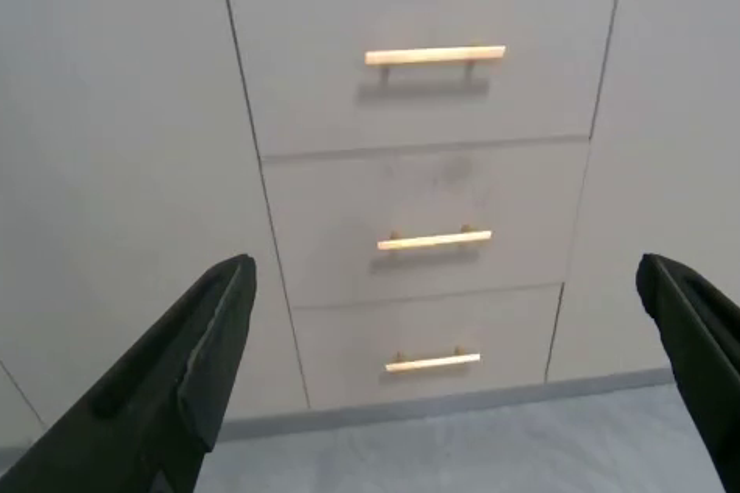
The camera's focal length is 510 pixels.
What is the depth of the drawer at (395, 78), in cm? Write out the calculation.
Real size ≈ 39.6 cm
Edge pixels: (246, 78), (599, 78)
Size in the image = 599 − 246 = 353 px
Depth = focal length × real size / size in the image = 510 × 39.6 / 353 = 57.2 cm
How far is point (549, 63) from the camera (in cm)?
57.4
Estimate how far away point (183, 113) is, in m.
0.534
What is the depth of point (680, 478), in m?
0.827
